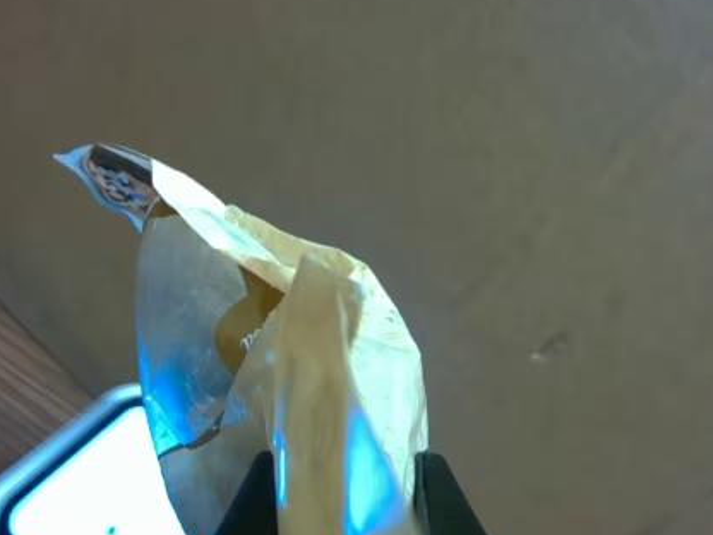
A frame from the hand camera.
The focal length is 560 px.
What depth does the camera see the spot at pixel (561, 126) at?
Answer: In this image, the depth of the spot at pixel (561, 126) is roughly 231 mm.
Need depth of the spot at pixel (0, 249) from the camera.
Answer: The range from the camera to the spot at pixel (0, 249) is 380 mm.
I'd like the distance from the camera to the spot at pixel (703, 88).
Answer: Looking through the camera, the spot at pixel (703, 88) is about 209 mm away.
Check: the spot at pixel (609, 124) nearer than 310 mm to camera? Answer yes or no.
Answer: Yes.
